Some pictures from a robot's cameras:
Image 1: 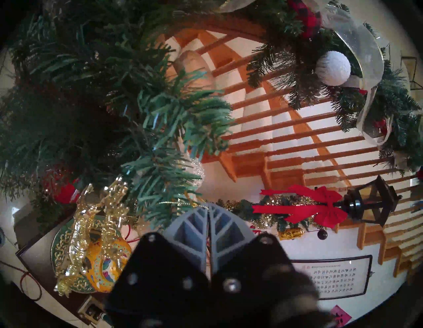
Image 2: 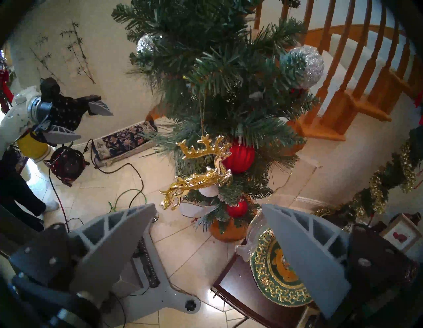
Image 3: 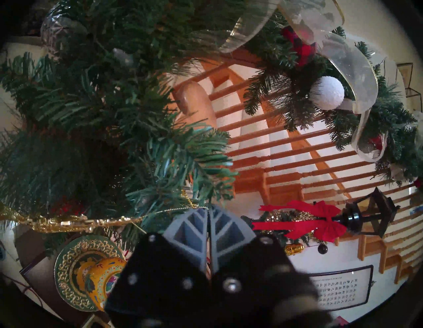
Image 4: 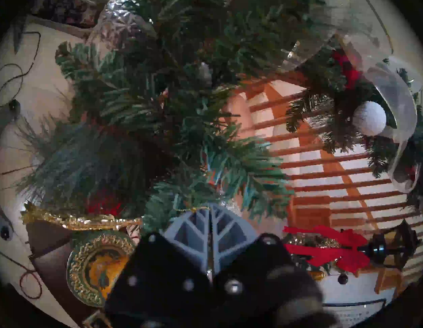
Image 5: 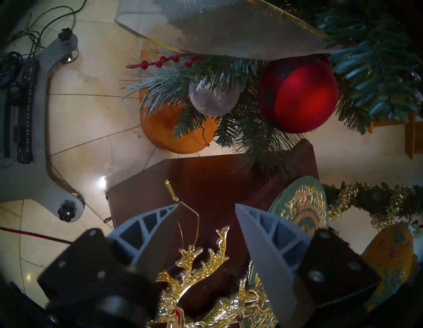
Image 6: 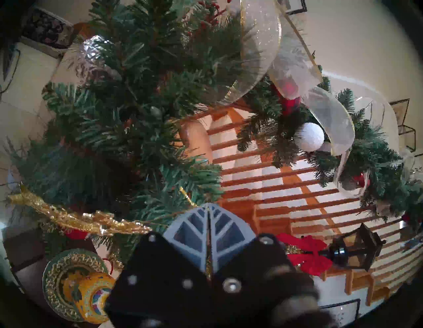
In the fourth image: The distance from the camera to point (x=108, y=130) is 135 millimetres.
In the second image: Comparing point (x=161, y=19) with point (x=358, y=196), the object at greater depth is point (x=358, y=196).
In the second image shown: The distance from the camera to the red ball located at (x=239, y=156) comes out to 270 millimetres.
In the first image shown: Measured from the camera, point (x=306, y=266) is 1041 millimetres away.
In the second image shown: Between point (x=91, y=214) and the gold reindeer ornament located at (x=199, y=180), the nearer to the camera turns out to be the gold reindeer ornament located at (x=199, y=180).
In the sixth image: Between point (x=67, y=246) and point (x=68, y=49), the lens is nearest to point (x=67, y=246).
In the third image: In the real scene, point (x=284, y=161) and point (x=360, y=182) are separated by 516 millimetres, point to point.
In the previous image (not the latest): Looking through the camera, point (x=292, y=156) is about 225 millimetres away.
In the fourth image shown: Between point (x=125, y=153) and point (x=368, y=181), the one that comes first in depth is point (x=125, y=153).
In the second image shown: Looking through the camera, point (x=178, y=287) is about 915 millimetres away.
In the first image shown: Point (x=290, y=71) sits 316 millimetres from the camera.
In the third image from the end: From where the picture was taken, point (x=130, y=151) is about 156 millimetres away.
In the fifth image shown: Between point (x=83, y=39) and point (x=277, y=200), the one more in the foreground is point (x=277, y=200).
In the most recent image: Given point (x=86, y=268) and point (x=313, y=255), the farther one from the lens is point (x=313, y=255).
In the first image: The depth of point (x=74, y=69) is 105 millimetres.
